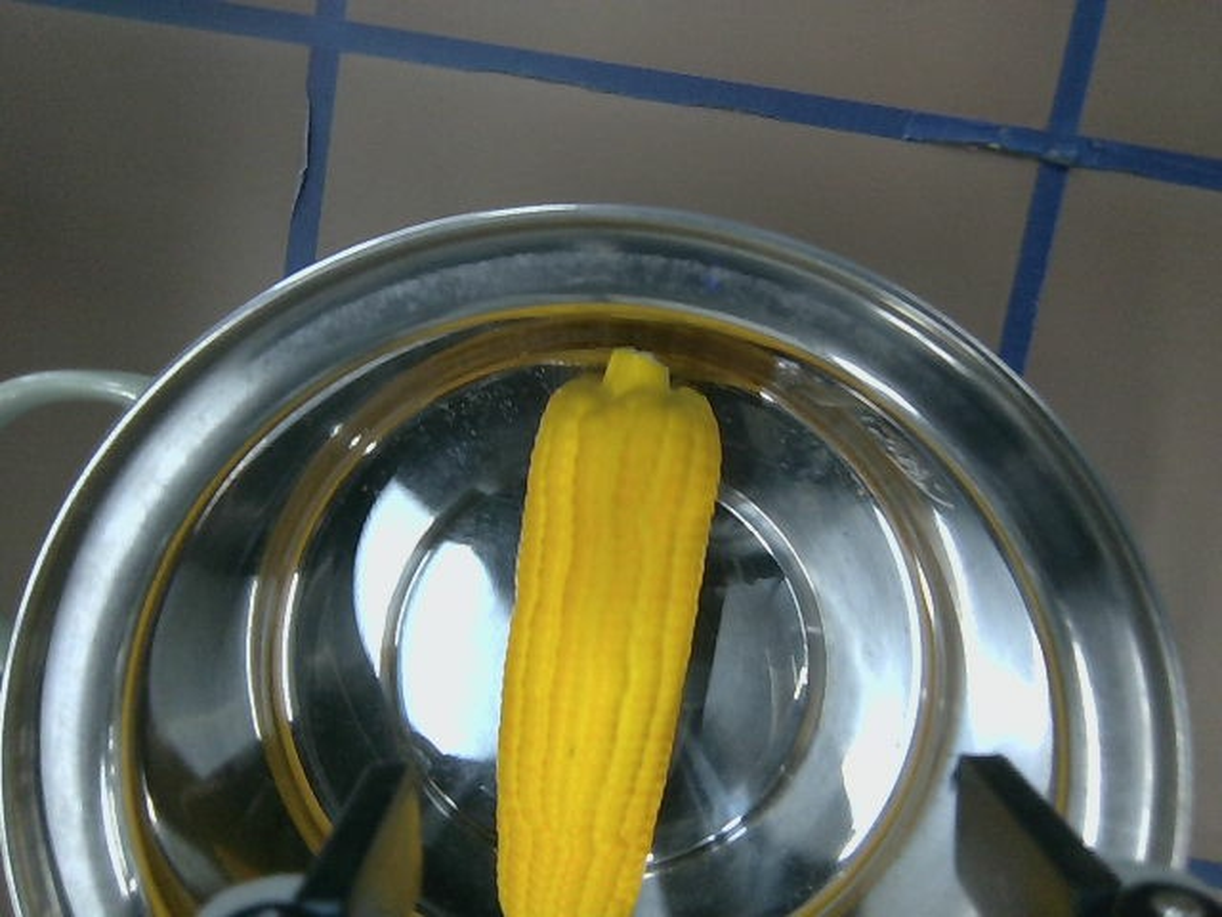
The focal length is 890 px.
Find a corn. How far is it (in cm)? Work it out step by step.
Location: (625, 459)
Edges: (511, 623), (688, 653)
Span in the image = sqrt((688 - 511)^2 + (653 - 623)^2) = 180 px
Real span: about 4.5 cm
Distance = focal length * real span / span in the image = 890 * 4.5 / 180 = 22.2 cm
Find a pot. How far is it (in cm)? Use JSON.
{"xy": [270, 600], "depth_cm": 24.1}
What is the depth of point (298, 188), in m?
0.298
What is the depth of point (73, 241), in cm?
30.2
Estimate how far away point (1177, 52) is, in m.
0.287
